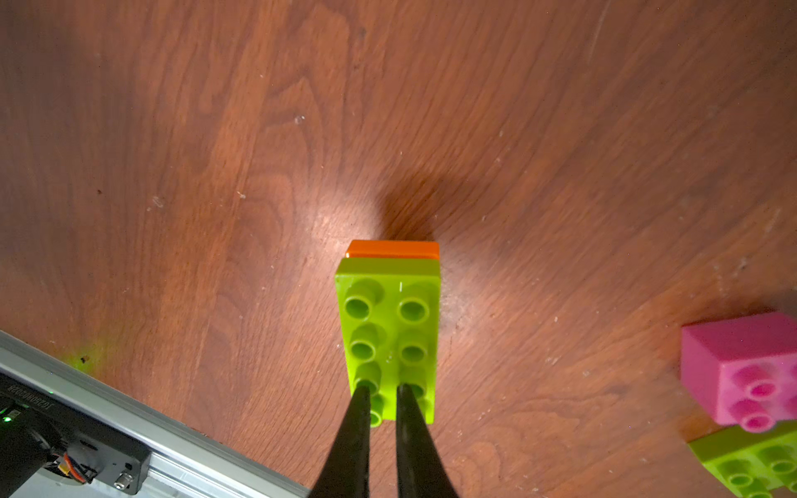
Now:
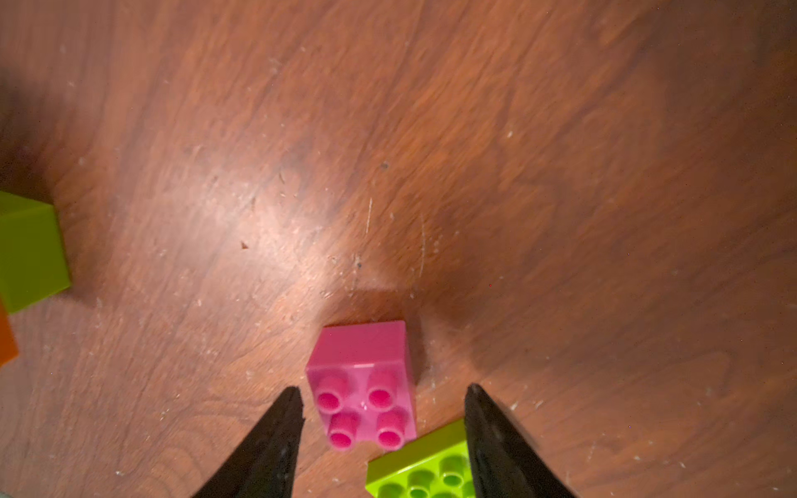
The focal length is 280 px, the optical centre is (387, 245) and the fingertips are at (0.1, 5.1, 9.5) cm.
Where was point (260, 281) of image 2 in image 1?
[628, 294]
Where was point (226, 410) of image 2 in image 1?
[549, 406]
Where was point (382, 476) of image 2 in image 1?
[723, 453]
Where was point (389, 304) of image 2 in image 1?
[766, 298]
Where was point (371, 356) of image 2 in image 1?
[786, 347]
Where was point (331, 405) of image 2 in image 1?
[764, 393]
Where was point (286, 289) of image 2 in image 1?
[654, 297]
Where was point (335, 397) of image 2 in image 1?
[773, 386]
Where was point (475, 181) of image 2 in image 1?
out of view
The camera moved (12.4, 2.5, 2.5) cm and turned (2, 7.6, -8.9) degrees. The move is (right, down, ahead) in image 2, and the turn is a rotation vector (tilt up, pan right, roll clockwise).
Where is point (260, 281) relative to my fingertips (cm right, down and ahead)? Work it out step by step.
Same point in image 1: (628, 294)
Lens distortion: small
Corrected for the turn = (628, 294) rotated by (-2, -7.6, 8.9) degrees = (562, 330)
Shift in x = 562 - 260 = 302 px
Pixels from centre = 562 - 387 = 175 px
Depth = (focal length · move right - pixels from centre · move ahead) / shift = (280 · 12.4 - 175 · 2.5) / 302 = (3472 - 437.5) / 302 = 3034.5 / 302 = 10.0 cm
Right of the camera = (x - centre x) · depth / focal length = (260 - 387) · 10.0 / 280 = -4.5 cm
Down from the camera = (y - centre y) · depth / focal length = (281 - 245) · 10.0 / 280 = 1.3 cm
From the fingertips = (right, down, depth) - fingertips = (-4.5, 1.3, 10.0) - (0.1, 5.1, 9.5) = (-4.6, -3.8, 0.5) cm
Between the fingers? no
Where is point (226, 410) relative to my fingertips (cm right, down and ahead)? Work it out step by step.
Same point in image 1: (549, 406)
Lens distortion: small
Corrected for the turn = (549, 406) rotated by (-2, -7.6, 8.9) degrees = (480, 429)
Shift in x = 480 - 226 = 254 px
Pixels from centre = 480 - 387 = 93 px
Depth = (focal length · move right - pixels from centre · move ahead) / shift = (280 · 12.4 - 93 · 2.5) / 254 = (3472 - 232.5) / 254 = 3239.5 / 254 = 12.8 cm
Right of the camera ≈ -7.4 cm
Down from the camera ≈ 7.1 cm
From the fingertips = (right, down, depth) - fingertips = (-7.4, 7.1, 12.8) - (0.1, 5.1, 9.5) = (-7.5, 2.0, 3.3) cm
Between the fingers? no
